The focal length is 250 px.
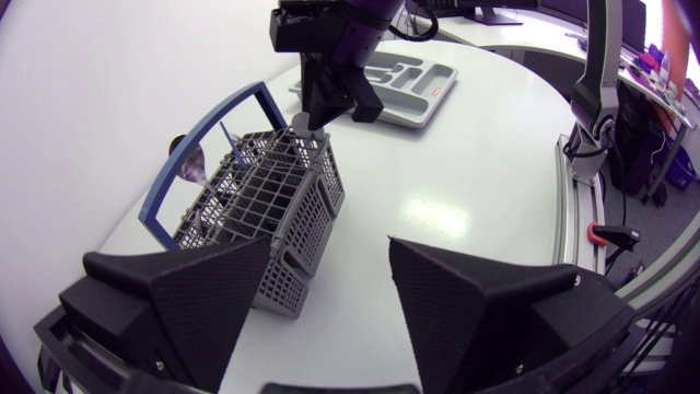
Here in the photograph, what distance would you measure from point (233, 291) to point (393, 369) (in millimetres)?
240

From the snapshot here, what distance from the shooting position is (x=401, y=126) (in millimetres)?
485

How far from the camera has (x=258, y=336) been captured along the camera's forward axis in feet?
0.866

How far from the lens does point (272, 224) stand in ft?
0.806

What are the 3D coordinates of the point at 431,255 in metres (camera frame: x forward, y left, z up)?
(0.068, -0.027, -0.023)

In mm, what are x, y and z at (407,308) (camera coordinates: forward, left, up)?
(82, -25, -49)

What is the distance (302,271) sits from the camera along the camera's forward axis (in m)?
0.294

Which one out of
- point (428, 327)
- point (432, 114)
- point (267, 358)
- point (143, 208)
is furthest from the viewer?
point (432, 114)

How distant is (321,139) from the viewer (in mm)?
304

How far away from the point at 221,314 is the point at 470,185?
1.243 feet

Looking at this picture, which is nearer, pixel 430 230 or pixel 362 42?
pixel 362 42

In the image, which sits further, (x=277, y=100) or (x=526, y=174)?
(x=277, y=100)

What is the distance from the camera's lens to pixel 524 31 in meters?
0.859

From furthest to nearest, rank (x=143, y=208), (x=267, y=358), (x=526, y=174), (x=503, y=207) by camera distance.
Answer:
(x=526, y=174) > (x=503, y=207) > (x=267, y=358) > (x=143, y=208)

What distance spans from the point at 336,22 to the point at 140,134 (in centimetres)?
65.1

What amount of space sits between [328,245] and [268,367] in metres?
0.190

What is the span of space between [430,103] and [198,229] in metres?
0.461

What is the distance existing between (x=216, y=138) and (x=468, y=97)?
674 mm

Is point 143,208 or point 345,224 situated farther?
point 345,224

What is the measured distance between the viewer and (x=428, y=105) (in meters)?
0.469

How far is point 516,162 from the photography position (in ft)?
1.171

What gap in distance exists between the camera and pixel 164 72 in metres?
0.522

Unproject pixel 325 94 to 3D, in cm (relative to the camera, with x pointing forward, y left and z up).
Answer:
(22.1, 1.3, 7.8)
